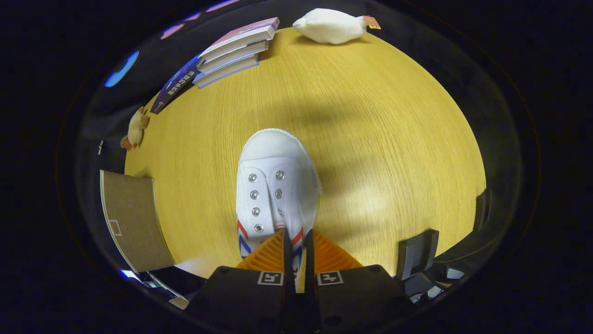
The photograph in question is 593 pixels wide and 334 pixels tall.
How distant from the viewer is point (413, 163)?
0.16m

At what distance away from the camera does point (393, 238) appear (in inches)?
5.76

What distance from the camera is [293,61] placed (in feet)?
0.72

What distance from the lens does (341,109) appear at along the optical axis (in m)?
0.19

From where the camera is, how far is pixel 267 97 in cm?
21.1

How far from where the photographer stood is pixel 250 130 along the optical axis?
206 mm

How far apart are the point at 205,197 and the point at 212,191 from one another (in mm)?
21

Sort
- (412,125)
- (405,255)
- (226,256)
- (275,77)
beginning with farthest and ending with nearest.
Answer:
1. (275,77)
2. (226,256)
3. (412,125)
4. (405,255)

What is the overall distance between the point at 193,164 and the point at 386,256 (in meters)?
0.34

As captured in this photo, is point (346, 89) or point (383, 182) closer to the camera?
point (383, 182)

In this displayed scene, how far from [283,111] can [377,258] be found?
0.858 feet

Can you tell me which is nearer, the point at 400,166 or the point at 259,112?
the point at 400,166

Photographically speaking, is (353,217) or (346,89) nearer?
(353,217)

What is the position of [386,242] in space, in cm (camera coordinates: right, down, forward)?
(10.5, 9.9, 14.8)

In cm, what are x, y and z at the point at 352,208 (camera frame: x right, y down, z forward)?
(5.9, 4.7, 16.4)

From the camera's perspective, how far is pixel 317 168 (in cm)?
18.0

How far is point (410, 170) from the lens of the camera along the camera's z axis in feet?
0.51

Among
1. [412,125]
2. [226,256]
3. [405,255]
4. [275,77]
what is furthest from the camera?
[275,77]

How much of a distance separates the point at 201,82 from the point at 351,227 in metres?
0.45

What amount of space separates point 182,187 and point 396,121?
377 millimetres

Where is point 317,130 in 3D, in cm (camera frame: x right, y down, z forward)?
(2.1, -6.2, 18.7)

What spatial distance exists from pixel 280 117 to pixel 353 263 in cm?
21.0

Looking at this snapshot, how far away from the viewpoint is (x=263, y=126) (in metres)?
0.20
